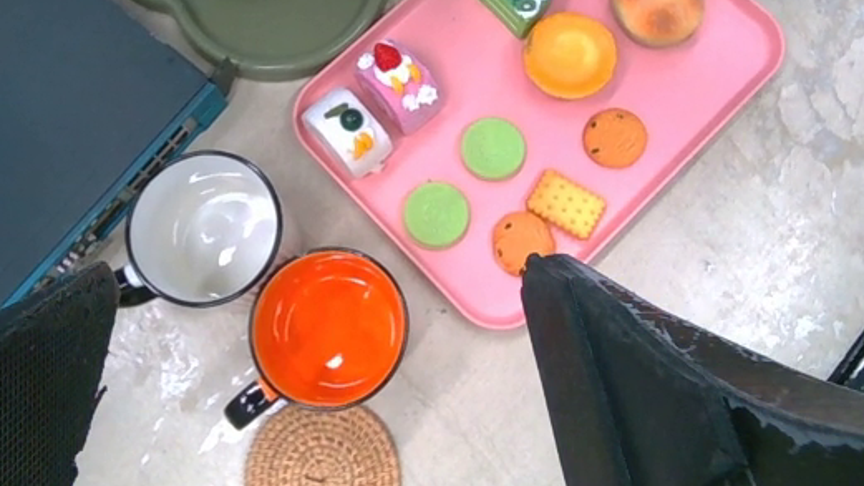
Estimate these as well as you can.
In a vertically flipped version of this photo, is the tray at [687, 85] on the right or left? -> right
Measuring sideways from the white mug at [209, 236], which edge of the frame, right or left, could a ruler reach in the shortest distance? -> left
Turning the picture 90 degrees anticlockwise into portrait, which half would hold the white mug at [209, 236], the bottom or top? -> bottom
